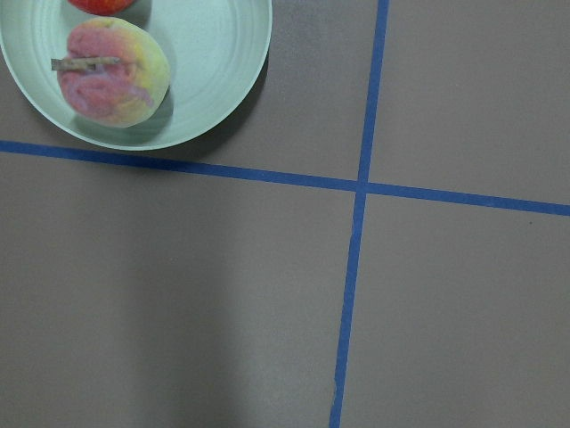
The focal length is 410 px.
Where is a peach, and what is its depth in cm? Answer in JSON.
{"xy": [119, 94], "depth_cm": 29.9}
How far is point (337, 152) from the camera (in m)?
0.386
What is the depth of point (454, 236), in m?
0.394
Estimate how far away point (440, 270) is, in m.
0.394
